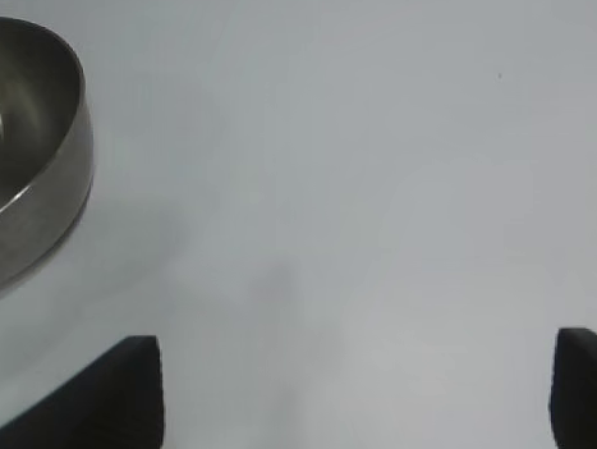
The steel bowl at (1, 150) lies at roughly 49.8 cm from the camera.
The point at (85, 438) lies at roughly 9.3 cm from the camera.
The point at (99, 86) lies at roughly 53.9 cm from the camera.
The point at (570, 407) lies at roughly 11.0 cm from the camera.
